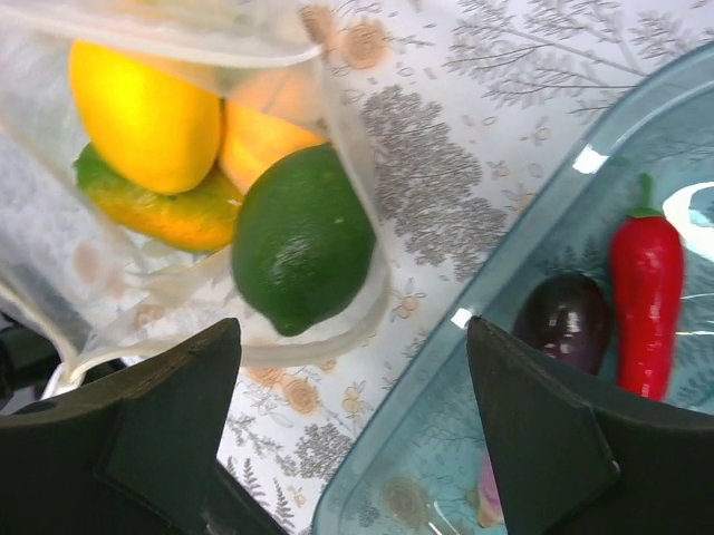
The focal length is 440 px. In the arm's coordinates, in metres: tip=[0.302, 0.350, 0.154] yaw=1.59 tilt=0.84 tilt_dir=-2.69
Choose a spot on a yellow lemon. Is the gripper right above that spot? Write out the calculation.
Yellow lemon: pixel (152, 123)
Where the gripper would land: (450, 277)
Error right in the picture ≈ -0.104 m
Error up in the picture ≈ 0.080 m
Picture right, in the arm's axes = (cos(yaw), sin(yaw)) = (cos(1.59), sin(1.59)) = (-0.019, 1.000)
Picture up, in the arm's axes = (-sin(yaw), cos(yaw)) = (-1.000, -0.019)
Move = error right × picture right + error up × picture up = -0.104 × (-0.019, 1.000) + 0.080 × (-1.000, -0.019) = (-0.078, -0.106) m
New position = tip + move = (0.302, 0.350) + (-0.078, -0.106) = (0.224, 0.244) m
Distance to move = √((-0.078)² + (-0.106)²) = 0.132 m
Lined up (within 0.02 m)? 0.132 ≥ 0.02, so no
